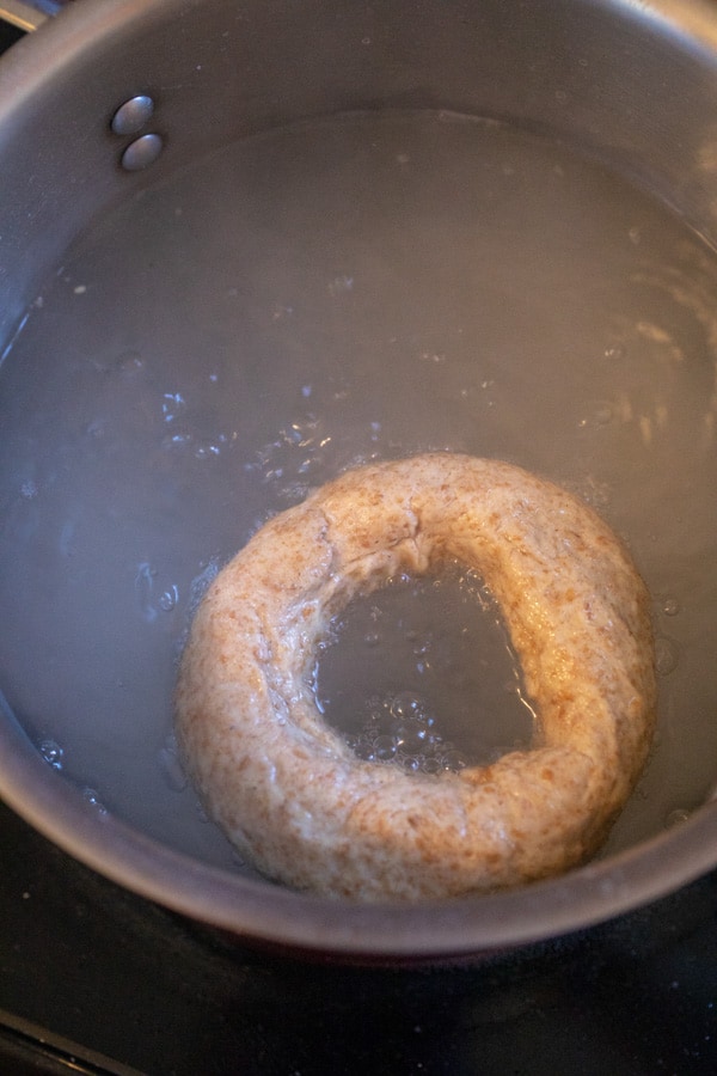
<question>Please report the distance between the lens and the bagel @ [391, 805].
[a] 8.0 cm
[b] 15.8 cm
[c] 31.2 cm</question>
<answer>[c] 31.2 cm</answer>
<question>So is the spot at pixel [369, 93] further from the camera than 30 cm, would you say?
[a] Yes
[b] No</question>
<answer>[a] Yes</answer>
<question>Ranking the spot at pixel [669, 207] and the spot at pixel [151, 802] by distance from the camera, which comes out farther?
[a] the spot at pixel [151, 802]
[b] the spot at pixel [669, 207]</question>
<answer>[b] the spot at pixel [669, 207]</answer>
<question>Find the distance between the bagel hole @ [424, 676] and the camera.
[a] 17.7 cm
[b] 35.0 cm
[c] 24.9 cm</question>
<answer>[b] 35.0 cm</answer>
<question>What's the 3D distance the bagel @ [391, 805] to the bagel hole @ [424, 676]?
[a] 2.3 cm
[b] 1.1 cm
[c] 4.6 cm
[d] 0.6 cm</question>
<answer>[c] 4.6 cm</answer>
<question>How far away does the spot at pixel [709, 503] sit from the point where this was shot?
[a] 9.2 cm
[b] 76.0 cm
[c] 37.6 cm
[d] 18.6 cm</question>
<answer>[c] 37.6 cm</answer>
